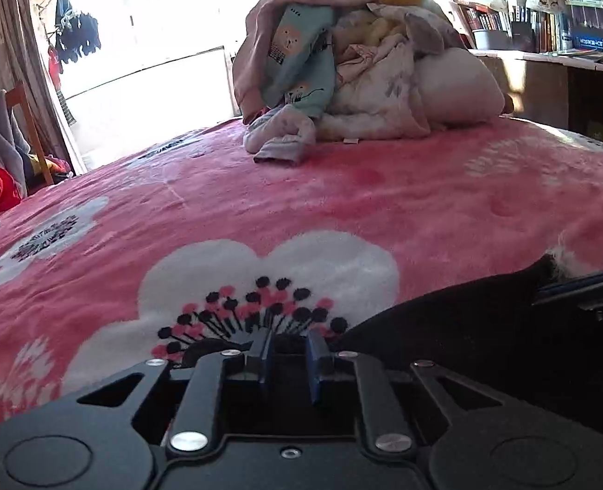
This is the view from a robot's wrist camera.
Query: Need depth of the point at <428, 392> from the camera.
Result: ~3.0in
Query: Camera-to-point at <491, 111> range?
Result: ~16.9in
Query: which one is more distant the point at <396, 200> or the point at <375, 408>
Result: the point at <396, 200>
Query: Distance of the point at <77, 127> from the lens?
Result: ~105.1in
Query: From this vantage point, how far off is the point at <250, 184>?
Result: ~14.6in
